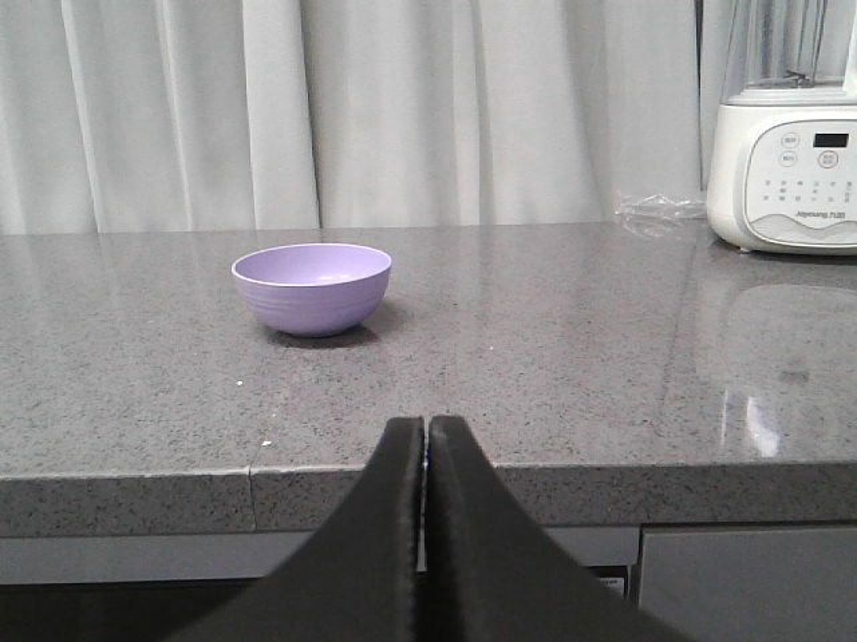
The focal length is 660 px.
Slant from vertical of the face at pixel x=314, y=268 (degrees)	26
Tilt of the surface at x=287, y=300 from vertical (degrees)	14
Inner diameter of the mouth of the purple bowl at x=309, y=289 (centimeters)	12.7
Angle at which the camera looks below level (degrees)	20
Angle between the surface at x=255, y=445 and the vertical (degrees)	90
